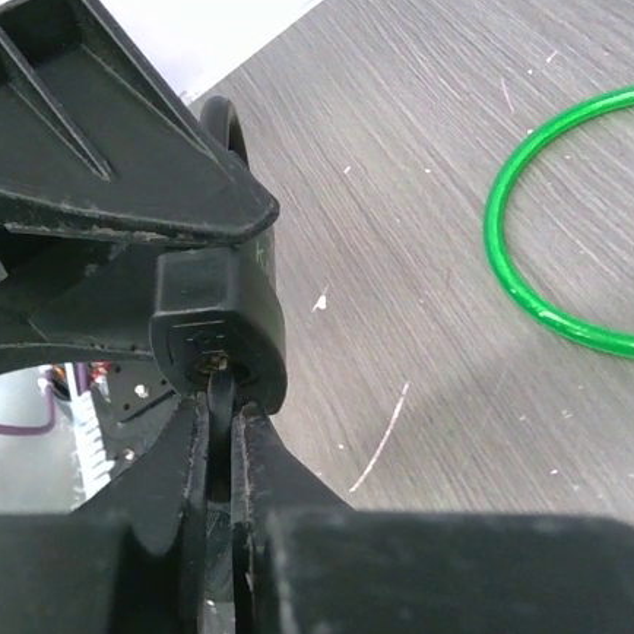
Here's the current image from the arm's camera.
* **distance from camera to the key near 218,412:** 0.129 metres
